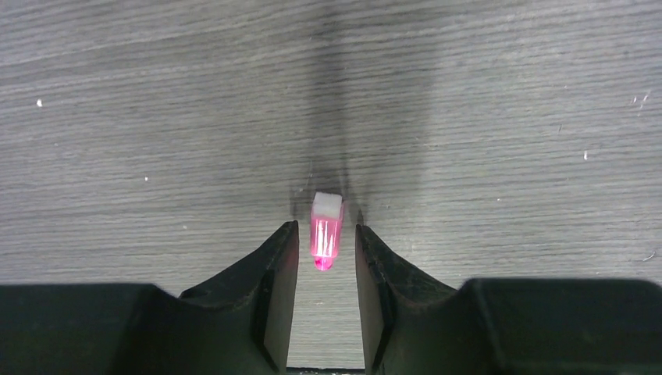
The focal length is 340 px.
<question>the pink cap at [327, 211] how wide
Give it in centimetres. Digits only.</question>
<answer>1.2</answer>
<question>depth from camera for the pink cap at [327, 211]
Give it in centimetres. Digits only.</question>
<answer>13.8</answer>
